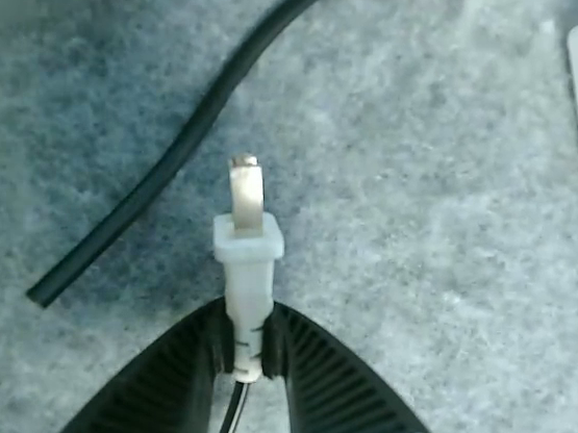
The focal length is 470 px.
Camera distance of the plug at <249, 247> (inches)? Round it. 4 in
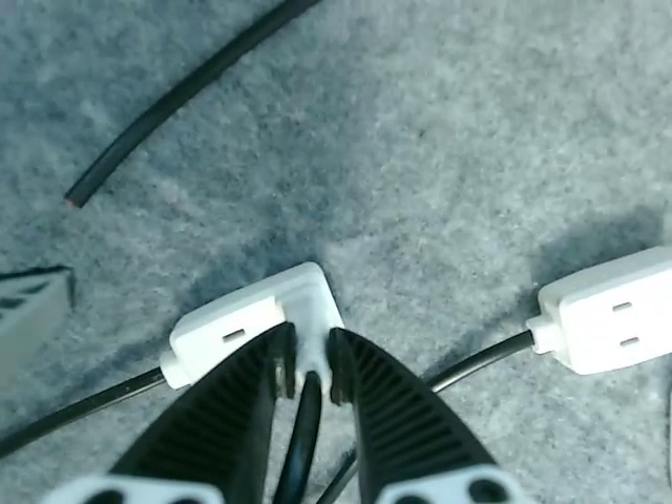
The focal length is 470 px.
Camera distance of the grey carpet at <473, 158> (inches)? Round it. 5 in
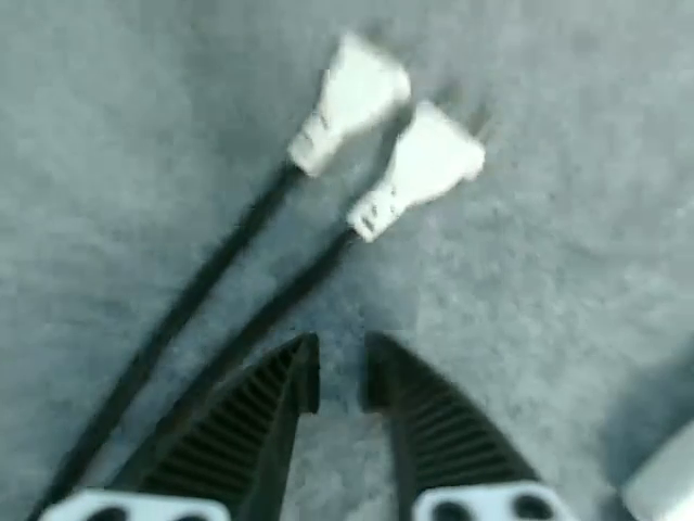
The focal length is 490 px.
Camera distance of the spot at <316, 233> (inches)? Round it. 6 in
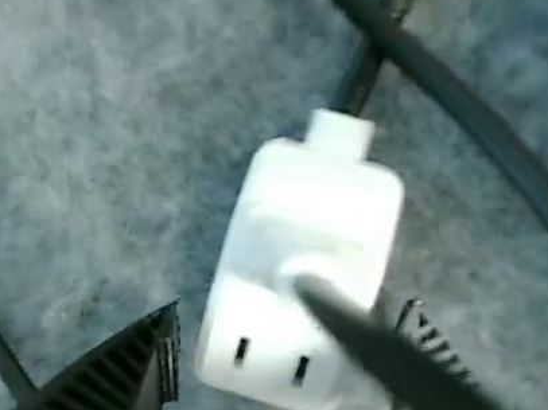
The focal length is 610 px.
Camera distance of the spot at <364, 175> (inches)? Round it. 5 in
